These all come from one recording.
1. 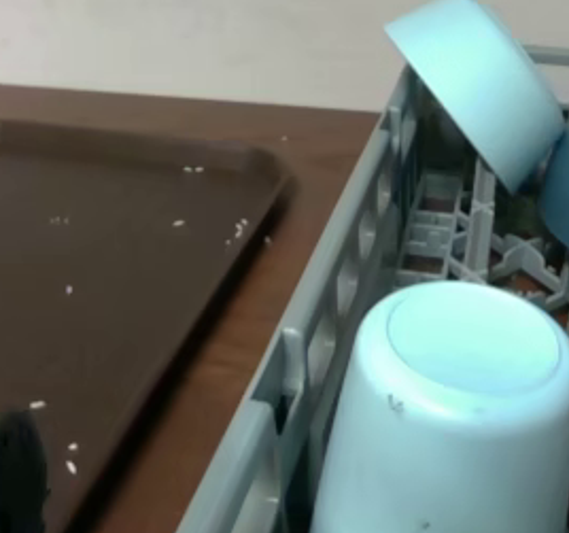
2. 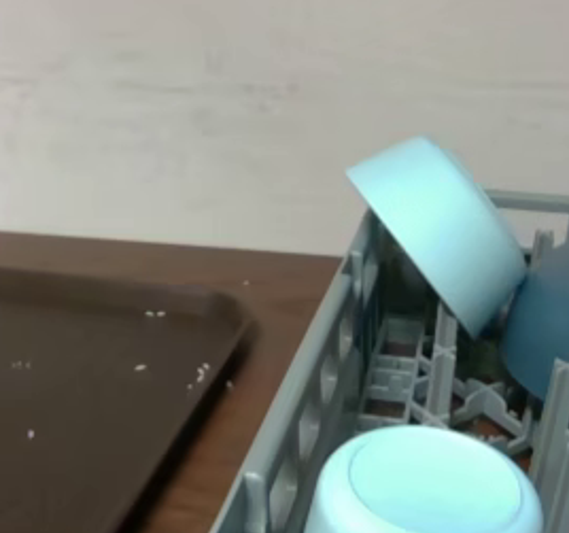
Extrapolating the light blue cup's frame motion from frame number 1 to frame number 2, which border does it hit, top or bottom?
bottom
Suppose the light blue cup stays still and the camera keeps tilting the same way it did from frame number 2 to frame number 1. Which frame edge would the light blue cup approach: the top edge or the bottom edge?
the top edge
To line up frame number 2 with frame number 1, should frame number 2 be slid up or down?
up
